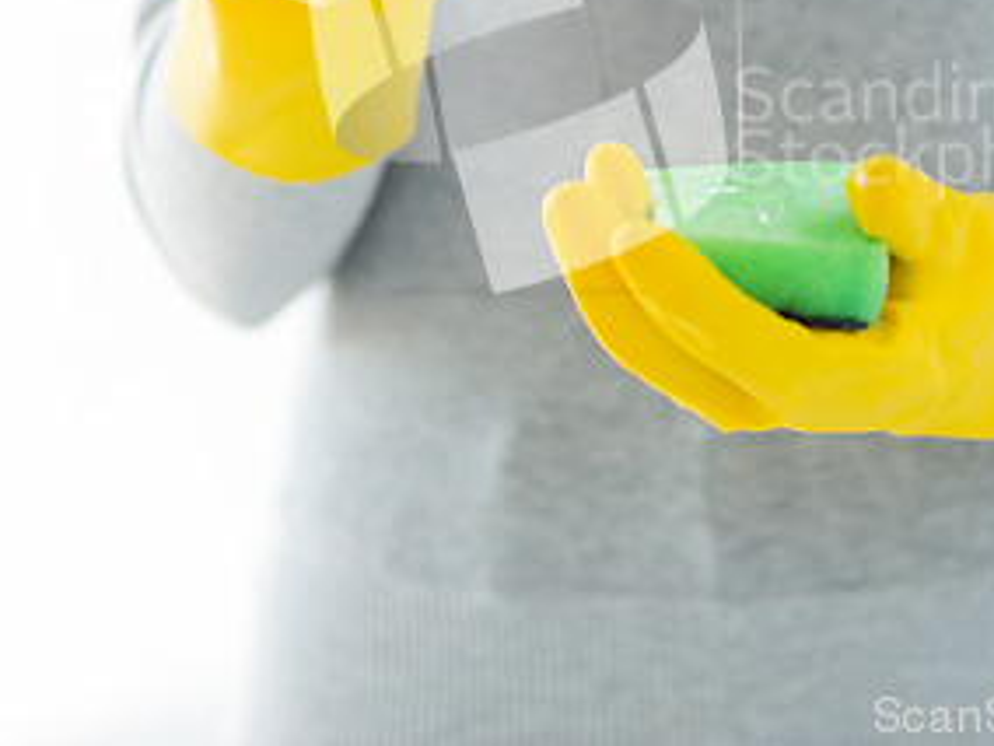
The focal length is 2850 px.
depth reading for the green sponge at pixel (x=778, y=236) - 90 centimetres.
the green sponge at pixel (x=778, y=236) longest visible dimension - 8 centimetres.
